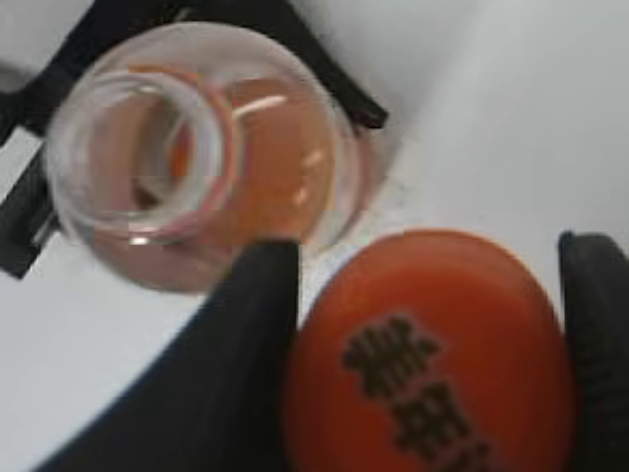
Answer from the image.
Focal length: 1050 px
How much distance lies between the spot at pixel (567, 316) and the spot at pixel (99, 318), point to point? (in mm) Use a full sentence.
From the spot at pixel (567, 316) to the spot at pixel (99, 318) it is 325 millimeters.

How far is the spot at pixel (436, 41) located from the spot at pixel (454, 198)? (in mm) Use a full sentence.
The segment joining the spot at pixel (436, 41) and the spot at pixel (454, 198) has a length of 61 millimeters.

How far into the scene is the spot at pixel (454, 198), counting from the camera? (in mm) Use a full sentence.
The spot at pixel (454, 198) lies at roughly 398 millimeters from the camera.

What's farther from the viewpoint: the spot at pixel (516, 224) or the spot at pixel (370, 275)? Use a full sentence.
In terms of distance to the camera, between the spot at pixel (516, 224) and the spot at pixel (370, 275) the larger belongs to the spot at pixel (516, 224).

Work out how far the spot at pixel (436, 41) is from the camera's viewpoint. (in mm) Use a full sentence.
The image puts the spot at pixel (436, 41) at a depth of 398 millimeters.

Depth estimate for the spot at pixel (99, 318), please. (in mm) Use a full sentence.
The spot at pixel (99, 318) is at a depth of 413 millimeters.

